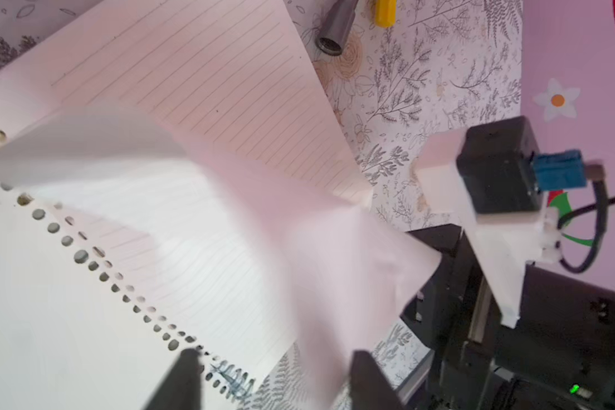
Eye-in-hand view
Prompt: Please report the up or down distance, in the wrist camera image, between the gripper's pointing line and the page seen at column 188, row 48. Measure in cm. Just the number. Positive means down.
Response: -3.8

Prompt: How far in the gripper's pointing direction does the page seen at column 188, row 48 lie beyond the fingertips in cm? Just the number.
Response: 16.4

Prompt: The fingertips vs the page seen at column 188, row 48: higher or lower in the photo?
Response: lower

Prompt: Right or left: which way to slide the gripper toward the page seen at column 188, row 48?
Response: left

